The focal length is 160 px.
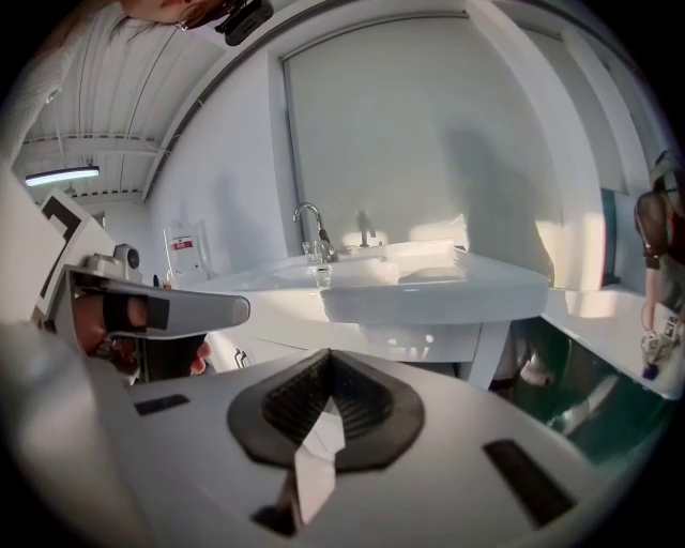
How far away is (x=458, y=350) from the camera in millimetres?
200

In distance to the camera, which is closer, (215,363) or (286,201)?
(215,363)

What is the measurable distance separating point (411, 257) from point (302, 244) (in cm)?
57.5

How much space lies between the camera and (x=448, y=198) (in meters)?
0.603

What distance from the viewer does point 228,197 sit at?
2.897 ft

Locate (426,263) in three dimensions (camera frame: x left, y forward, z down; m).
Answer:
(-0.277, 0.475, -0.029)

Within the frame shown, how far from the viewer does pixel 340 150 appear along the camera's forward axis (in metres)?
0.715

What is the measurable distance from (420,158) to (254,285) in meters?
0.914

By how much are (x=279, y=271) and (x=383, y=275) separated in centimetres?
46.9

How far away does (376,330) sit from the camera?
0.793 feet

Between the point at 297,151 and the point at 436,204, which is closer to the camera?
the point at 436,204

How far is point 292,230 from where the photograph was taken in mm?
821

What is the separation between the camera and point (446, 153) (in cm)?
55.5

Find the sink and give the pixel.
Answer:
(408,278)

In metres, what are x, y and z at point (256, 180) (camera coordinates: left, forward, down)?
(0.458, 0.768, -0.515)

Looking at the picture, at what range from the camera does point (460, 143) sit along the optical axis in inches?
20.34

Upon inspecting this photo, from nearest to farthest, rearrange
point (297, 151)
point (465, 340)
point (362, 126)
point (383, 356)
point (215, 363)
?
point (465, 340) → point (383, 356) → point (215, 363) → point (362, 126) → point (297, 151)

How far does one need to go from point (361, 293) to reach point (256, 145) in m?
1.044
